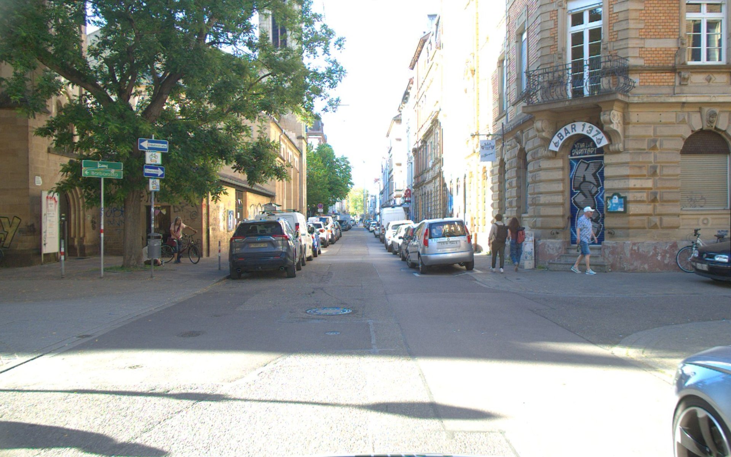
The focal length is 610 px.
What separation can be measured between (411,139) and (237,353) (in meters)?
60.1

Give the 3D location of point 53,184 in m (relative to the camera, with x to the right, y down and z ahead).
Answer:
(-11.43, -1.38, 22.12)

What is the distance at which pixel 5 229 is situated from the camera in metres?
20.6

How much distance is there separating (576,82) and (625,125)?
2927 millimetres

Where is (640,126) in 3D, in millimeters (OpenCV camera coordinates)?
(7368, -2570, 16863)

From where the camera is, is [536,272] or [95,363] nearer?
[95,363]

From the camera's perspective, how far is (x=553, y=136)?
18227mm

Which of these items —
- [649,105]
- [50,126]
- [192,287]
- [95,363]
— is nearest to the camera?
[95,363]

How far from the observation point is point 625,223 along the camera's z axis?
1703 centimetres

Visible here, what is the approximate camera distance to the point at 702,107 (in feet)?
55.4

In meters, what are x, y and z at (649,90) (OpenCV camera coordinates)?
(7.63, -3.53, 16.87)

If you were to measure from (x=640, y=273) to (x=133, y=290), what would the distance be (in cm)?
1277

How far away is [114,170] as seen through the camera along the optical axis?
1654 centimetres

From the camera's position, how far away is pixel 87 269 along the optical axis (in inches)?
745

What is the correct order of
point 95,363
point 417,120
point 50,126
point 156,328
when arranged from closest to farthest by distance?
point 95,363, point 156,328, point 50,126, point 417,120

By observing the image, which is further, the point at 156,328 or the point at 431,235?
the point at 431,235

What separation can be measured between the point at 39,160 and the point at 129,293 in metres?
10.3

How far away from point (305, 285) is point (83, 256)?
13600 millimetres

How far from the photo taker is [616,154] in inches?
669

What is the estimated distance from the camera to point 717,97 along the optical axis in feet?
54.8

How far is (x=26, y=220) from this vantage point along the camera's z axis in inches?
810

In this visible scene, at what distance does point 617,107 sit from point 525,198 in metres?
5.60

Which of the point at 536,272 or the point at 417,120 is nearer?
the point at 536,272
